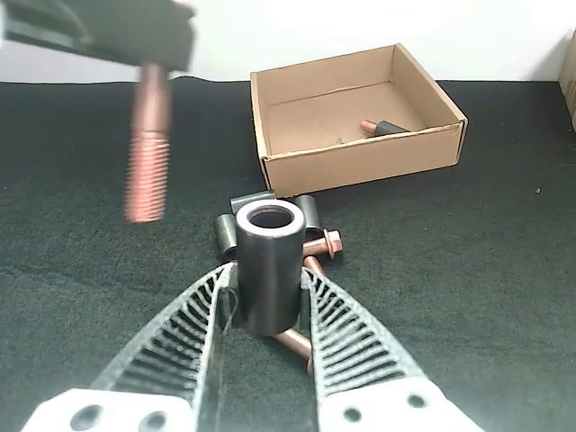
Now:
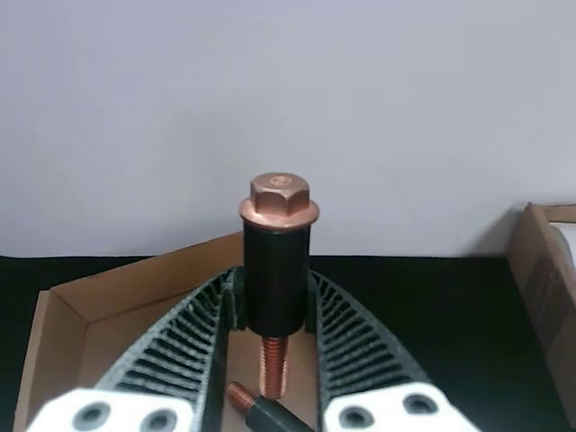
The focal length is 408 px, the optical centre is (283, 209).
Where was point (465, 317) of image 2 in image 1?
[522, 108]
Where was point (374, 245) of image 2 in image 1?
[463, 72]
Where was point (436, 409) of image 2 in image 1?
on the gripper
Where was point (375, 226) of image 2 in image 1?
[466, 54]
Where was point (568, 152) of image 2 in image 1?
out of view
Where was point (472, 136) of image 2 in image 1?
out of view
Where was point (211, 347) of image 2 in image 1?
on the gripper
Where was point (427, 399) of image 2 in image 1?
on the gripper
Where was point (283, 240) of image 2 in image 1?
moved
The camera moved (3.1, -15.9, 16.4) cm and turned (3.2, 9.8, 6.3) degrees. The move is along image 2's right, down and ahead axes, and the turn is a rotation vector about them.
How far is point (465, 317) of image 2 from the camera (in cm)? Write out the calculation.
Match in image 1: (522, 108)
Lens distortion: small
Corrected for the turn = (522, 108) rotated by (-3.2, -9.8, -6.3) degrees = (424, 119)
Shift in y = 119 − 317 = -198 px
Pixels from centre = 119 − 209 = -90 px
Depth = (focal length × move down − pixels from centre × move ahead) / shift = (408 × (-15.9) − (-90) × 16.4) / (-198) = (-6487.2 − (-1476)) / (-198) = -5011.2 / (-198) = 25.3 cm
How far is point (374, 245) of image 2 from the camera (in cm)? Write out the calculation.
Match in image 1: (463, 72)
Lens distortion: small
Corrected for the turn = (463, 72) rotated by (-3.2, -9.8, -6.3) degrees = (369, 90)
Shift in y = 90 − 245 = -155 px
Pixels from centre = 90 − 209 = -119 px
Depth = (focal length × move down − pixels from centre × move ahead) / shift = (408 × (-15.9) − (-119) × 16.4) / (-155) = (-6487.2 − (-1951.6)) / (-155) = -4535.6 / (-155) = 29.3 cm
